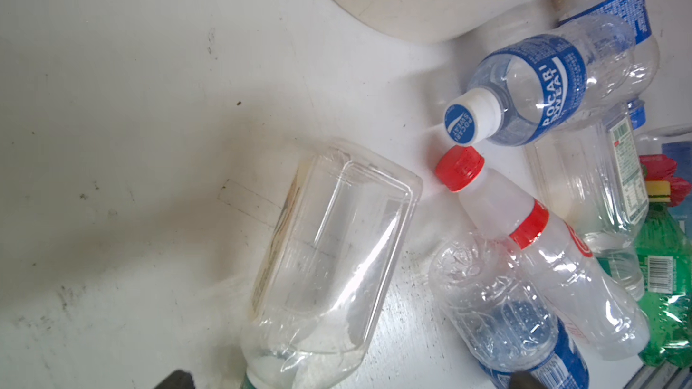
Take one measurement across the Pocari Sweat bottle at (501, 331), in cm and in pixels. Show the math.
Actual span ≈ 5.4 cm
Endpoints: (470, 350), (545, 305)
Apparent span = √((545 - 470)² + (350 - 305)²) = 87 px
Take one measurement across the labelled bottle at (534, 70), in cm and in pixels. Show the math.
Actual span ≈ 5.6 cm
Endpoints: (521, 41), (560, 123)
Apparent span = √((560 - 521)² + (123 - 41)²) = 91 px
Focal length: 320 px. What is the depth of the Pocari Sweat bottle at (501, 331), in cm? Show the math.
Distance from the camera = focal length × actual span / apparent span = 320 × 5.4 / 87 = 19.9 cm
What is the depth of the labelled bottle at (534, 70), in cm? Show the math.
Distance from the camera = focal length × actual span / apparent span = 320 × 5.6 / 91 = 19.7 cm
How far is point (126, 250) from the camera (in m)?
0.153
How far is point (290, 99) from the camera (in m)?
0.186
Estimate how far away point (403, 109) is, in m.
0.219
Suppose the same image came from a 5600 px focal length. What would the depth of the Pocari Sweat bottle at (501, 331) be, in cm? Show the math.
Distance from the camera = focal length × actual span / apparent span = 5600 × 5.4 / 87 = 347.6 cm
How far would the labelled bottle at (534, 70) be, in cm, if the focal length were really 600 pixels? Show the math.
Distance from the camera = focal length × actual span / apparent span = 600 × 5.6 / 91 = 36.9 cm
